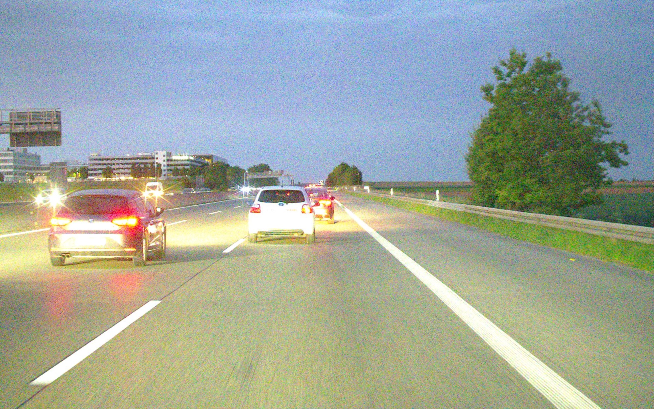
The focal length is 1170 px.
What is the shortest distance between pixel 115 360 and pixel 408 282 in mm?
8930

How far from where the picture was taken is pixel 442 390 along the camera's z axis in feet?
29.1

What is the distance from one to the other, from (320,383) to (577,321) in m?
5.00

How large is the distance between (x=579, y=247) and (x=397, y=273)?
25.7ft

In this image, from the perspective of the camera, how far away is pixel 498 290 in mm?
17042

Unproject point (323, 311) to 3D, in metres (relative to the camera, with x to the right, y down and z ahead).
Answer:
(-0.01, 1.34, 14.19)

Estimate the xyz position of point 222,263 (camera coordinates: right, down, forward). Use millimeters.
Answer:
(-2000, 1220, 22756)

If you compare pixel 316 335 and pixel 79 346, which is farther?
pixel 316 335

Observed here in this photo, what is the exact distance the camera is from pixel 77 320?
516 inches

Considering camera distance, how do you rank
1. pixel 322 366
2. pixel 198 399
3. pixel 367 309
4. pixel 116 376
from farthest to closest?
pixel 367 309 → pixel 322 366 → pixel 116 376 → pixel 198 399

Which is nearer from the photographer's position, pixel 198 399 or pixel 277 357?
pixel 198 399

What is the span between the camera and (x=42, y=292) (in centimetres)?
1654

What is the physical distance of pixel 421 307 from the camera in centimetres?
1478

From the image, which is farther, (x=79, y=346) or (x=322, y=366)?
(x=79, y=346)

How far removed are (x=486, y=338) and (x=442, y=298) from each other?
4.23 m

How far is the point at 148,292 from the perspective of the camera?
652 inches

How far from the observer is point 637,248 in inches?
915

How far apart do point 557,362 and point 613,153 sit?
153 ft

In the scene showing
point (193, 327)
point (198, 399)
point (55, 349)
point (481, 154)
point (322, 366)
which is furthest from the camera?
point (481, 154)

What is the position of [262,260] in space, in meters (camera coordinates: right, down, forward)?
(-1.28, 1.23, 24.12)

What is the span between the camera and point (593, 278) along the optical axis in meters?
19.1

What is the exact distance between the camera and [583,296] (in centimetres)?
1628

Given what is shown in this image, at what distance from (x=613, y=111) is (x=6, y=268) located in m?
37.2
